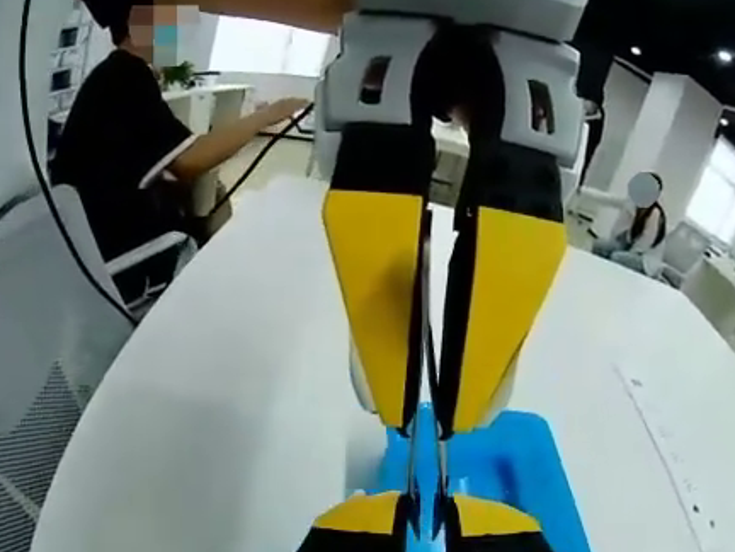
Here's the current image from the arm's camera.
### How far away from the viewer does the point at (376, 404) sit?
It's roughly 6.5 centimetres from the lens.

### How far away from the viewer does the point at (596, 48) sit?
It's roughly 126.0 centimetres from the lens.

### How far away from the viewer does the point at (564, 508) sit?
It's roughly 17.2 centimetres from the lens.

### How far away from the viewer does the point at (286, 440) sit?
It's roughly 24.1 centimetres from the lens.

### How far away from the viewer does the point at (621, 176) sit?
It's roughly 322.4 centimetres from the lens.

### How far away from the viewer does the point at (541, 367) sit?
It's roughly 36.6 centimetres from the lens.

